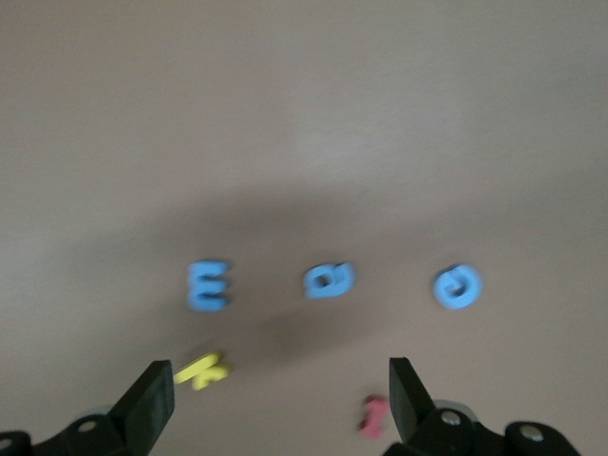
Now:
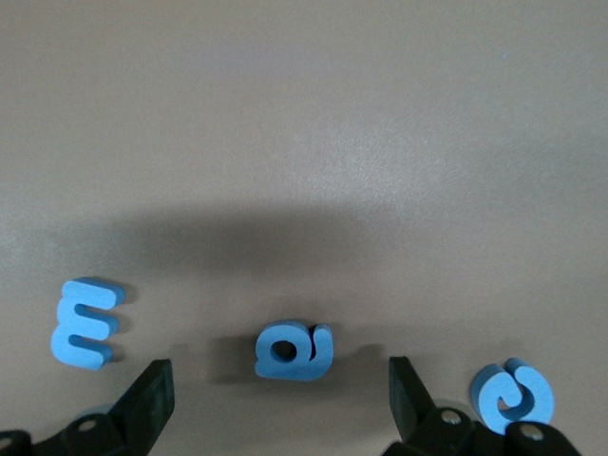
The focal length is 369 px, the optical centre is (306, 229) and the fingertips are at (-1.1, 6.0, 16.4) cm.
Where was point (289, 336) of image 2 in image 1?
[324, 272]
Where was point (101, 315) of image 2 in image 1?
[214, 280]
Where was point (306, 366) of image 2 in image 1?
[336, 287]
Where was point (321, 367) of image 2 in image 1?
[345, 286]
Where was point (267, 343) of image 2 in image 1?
[311, 278]
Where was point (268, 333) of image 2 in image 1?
[311, 273]
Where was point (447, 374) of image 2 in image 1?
[417, 277]
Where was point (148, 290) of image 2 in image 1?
[240, 259]
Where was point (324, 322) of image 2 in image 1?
[343, 261]
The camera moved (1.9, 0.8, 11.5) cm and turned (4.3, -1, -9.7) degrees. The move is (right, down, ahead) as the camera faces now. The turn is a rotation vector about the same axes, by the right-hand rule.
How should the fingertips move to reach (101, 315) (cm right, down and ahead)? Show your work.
Same point in image 1: (214, 280)
Lens distortion: small
Corrected for the turn = (214, 280) rotated by (-4.3, 1, 9.7) degrees = (210, 292)
Shift in x = 210 - 101 = 109 px
Pixels from centre = 210 - 306 = -96 px
Depth = (focal length * move right - pixels from centre * move ahead) / shift = (369 * 1.9 - (-96) * 11.5) / 109 = (701.1 - (-1104)) / 109 = 1805.1 / 109 = 16.6 cm
Right of the camera = (x - centre x) * depth / focal length = (101 - 306) * 16.6 / 369 = -9.2 cm
Down from the camera = (y - centre y) * depth / focal length = (315 - 229) * 16.6 / 369 = 3.9 cm
Offset = (right, down, depth) - fingertips = (-9.2, 3.9, 16.6) - (-1.1, 6.0, 16.4) = (-8.1, -2.1, 0.2) cm
Between the fingers? no
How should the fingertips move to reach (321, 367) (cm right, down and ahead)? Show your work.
Same point in image 1: (345, 286)
Lens distortion: small
Corrected for the turn = (345, 286) rotated by (-4.3, 1, 9.7) degrees = (339, 321)
Shift in y = 321 - 367 = -46 px
Pixels from centre = 321 - 229 = 92 px
Depth = (focal length * move down - pixels from centre * move ahead) / shift = (369 * 0.8 - 92 * 11.5) / (-46) = (295.2 - 1058) / (-46) = -762.8 / (-46) = 16.6 cm
Right of the camera = (x - centre x) * depth / focal length = (321 - 306) * 16.6 / 369 = 0.7 cm
Down from the camera = (y - centre y) * depth / focal length = (367 - 229) * 16.6 / 369 = 6.2 cm
Offset = (right, down, depth) - fingertips = (0.7, 6.2, 16.6) - (-1.1, 6.0, 16.4) = (1.8, 0.2, 0.2) cm
Between the fingers? yes
